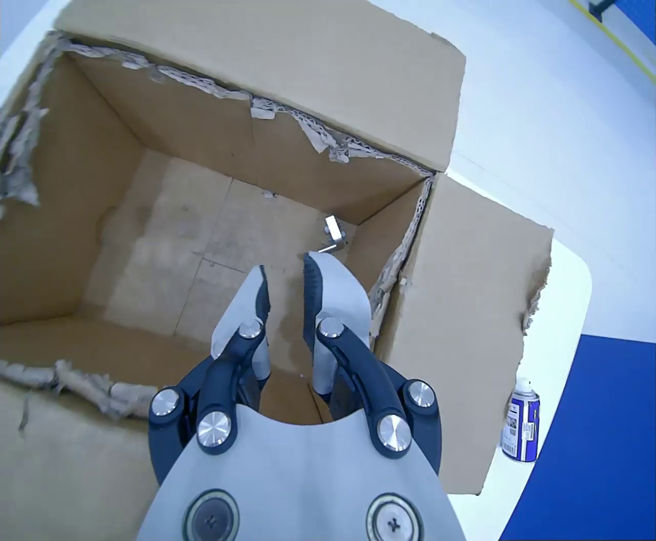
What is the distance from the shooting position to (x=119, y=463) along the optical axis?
0.132 metres

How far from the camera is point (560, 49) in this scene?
0.519 metres

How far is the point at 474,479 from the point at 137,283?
1.261 feet

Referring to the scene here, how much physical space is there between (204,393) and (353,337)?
0.049m

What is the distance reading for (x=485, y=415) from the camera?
18.1cm

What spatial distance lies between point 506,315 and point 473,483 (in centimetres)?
13.6

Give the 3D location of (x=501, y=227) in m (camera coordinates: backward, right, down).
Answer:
(-0.191, 0.151, -0.028)

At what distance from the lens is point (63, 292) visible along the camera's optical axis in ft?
0.803

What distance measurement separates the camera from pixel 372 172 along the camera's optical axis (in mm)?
206

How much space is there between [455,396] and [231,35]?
1.008 feet

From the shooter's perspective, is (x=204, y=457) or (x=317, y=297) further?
(x=317, y=297)

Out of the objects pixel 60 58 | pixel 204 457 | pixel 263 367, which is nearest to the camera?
pixel 204 457

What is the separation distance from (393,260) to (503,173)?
1.322ft

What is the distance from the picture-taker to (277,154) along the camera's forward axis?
0.742 ft

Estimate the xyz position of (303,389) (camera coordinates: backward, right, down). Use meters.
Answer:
(-0.283, -0.016, 0.148)

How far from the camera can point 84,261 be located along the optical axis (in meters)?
0.263

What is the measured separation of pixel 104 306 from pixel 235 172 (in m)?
0.218

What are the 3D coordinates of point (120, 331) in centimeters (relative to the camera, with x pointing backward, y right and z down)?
(-26.6, -21.6, 7.8)

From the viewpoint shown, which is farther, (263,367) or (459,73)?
(459,73)

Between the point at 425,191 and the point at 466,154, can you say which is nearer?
the point at 425,191

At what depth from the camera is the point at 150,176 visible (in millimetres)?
300

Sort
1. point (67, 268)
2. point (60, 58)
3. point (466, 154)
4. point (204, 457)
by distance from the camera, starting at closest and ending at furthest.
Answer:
point (204, 457), point (60, 58), point (67, 268), point (466, 154)

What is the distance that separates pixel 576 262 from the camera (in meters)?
0.400
